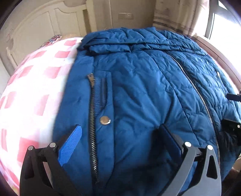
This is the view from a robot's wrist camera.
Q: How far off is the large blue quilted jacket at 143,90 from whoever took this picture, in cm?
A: It's 14.1 centimeters away.
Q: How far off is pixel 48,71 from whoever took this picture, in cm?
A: It's 21.5 centimeters away.
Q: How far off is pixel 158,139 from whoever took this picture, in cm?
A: It's 10.4 centimeters away.
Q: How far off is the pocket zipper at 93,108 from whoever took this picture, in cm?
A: It's 13.7 centimeters away.
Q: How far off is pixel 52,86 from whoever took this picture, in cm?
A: It's 19.6 centimeters away.
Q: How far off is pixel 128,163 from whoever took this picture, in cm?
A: It's 8.9 centimeters away.
